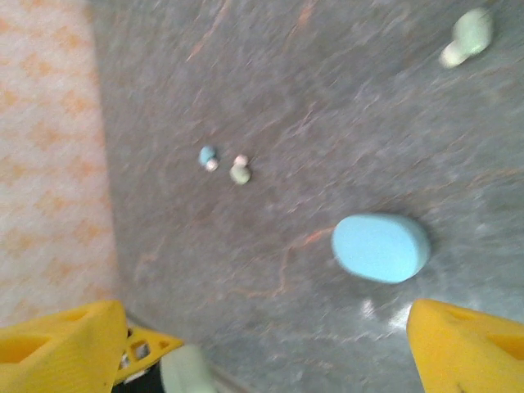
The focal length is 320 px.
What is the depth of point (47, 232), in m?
0.66
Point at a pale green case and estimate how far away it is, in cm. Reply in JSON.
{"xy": [189, 372], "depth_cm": 18.4}
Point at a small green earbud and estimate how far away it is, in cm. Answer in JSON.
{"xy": [240, 171], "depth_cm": 31.5}
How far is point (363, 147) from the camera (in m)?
0.23
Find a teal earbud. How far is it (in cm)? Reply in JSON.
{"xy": [207, 155], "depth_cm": 35.5}
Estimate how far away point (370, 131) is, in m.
0.22
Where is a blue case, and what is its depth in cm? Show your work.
Position in the image: (381, 247)
Opposite edges: (332, 248), (430, 248)
Apparent size = 430 - 332 = 98 px
Actual size ≈ 6.1 cm
Depth = focal length × actual size / apparent size = 320 × 6.1 / 98 = 19.9 cm
